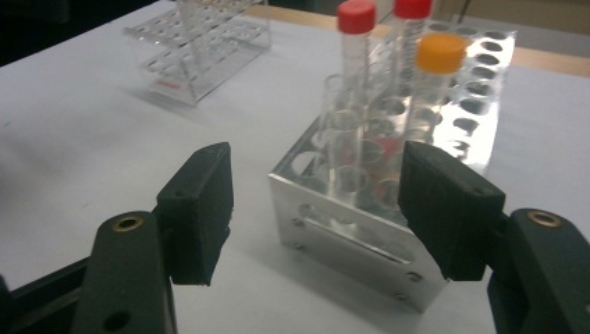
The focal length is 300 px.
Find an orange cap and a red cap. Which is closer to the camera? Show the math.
Orange cap: pixel (441, 48), depth ≈ 13.3 cm
Red cap: pixel (352, 22), depth ≈ 16.0 cm
Comparison: 13.3 < 16.0
Closer to the camera: orange cap
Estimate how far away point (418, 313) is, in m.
0.180
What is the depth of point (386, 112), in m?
0.195
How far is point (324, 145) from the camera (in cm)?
17.7
